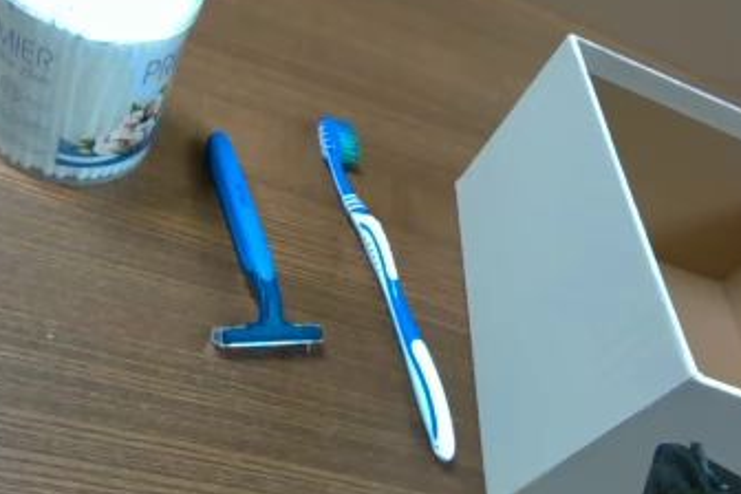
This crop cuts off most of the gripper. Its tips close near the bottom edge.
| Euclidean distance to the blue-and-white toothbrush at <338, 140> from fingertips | 28 cm |
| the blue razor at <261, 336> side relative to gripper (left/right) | left |
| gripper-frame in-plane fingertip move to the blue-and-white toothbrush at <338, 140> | 2 cm right, 5 cm down |
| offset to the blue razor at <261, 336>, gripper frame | 2 cm left, 8 cm down, 15 cm forward |
